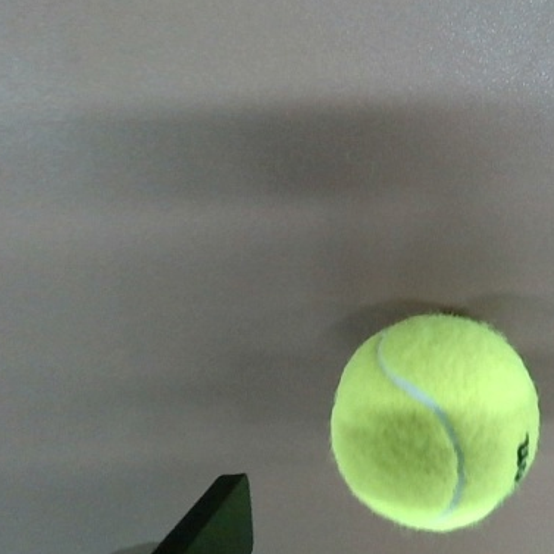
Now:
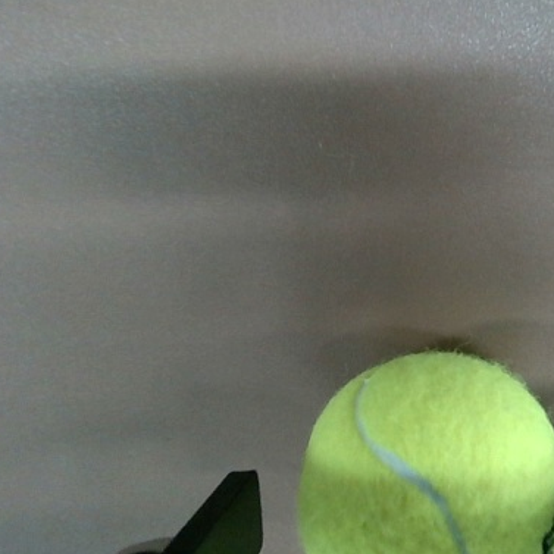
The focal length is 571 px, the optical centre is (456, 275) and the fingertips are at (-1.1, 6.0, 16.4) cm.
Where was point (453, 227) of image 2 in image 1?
[450, 219]
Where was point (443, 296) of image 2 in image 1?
[442, 273]
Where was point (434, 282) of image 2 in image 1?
[435, 263]
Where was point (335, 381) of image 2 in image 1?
[357, 339]
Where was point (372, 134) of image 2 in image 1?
[387, 147]
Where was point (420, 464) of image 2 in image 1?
[426, 387]
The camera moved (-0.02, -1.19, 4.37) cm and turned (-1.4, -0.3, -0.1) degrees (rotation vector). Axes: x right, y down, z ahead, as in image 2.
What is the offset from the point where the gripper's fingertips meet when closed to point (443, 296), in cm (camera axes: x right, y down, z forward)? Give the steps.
Match in image 1: (442, 273)
Lens distortion: small
Without the rotation = (442, 273) rotated by (1.4, 0.3, 0.1) degrees = (445, 259)
Parallax in y = 259 - 296 = -37 px
Pixels from centre = 259 - 275 = -16 px
Depth = (focal length × move down - pixels from centre × move ahead) / parallax = (571 × (-1.19) - (-16) × 4.37) / (-37) = (-679.49 - (-69.92)) / (-37) = -609.57 / (-37) = 16.5 cm
Right of the camera = (x - centre x) × depth / focal length = (443 - 456) × 16.5 / 571 = -0.4 cm
Down from the camera = (y - centre y) × depth / focal length = (296 - 275) × 16.5 / 571 = 0.6 cm
From the fingertips = (right, down, depth) - fingertips = (-0.4, 0.6, 16.5) - (-1.1, 6.0, 16.4) = (0.7, -5.4, 0.1) cm
Between the fingers? no
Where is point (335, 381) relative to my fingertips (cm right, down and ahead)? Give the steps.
Match in image 1: (357, 339)
Lens distortion: small
Without the rotation = (357, 339) rotated by (1.4, 0.3, 0.1) degrees = (360, 325)
Parallax in y = 325 - 381 = -56 px
Pixels from centre = 325 - 275 = 50 px
Depth = (focal length × move down - pixels from centre × move ahead) / parallax = (571 × (-1.19) - 50 × 4.37) / (-56) = (-679.49 - 218.5) / (-56) = -897.99 / (-56) = 16.0 cm
Right of the camera = (x - centre x) × depth / focal length = (335 - 456) × 16.0 / 571 = -3.4 cm
Down from the camera = (y - centre y) × depth / focal length = (381 - 275) × 16.0 / 571 = 3.0 cm
From the fingertips = (right, down, depth) - fingertips = (-3.4, 3.0, 16.0) - (-1.1, 6.0, 16.4) = (-2.3, -3.0, -0.4) cm
Between the fingers? no
